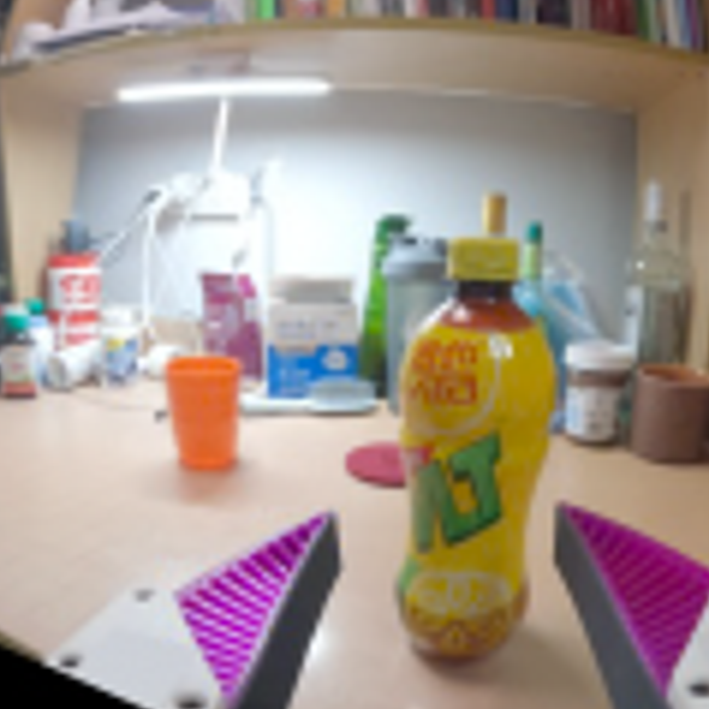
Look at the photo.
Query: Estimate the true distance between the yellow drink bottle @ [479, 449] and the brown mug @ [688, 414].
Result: Just about 379 millimetres.
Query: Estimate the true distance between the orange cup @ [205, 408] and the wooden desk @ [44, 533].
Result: Just about 189 millimetres.
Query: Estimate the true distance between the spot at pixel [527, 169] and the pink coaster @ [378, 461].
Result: Just about 621 millimetres.
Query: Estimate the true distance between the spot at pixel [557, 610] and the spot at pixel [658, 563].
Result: Just about 198 millimetres.
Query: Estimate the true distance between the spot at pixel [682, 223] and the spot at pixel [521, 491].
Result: Just about 558 millimetres.
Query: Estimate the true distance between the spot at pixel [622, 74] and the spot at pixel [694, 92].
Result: Just about 99 millimetres.
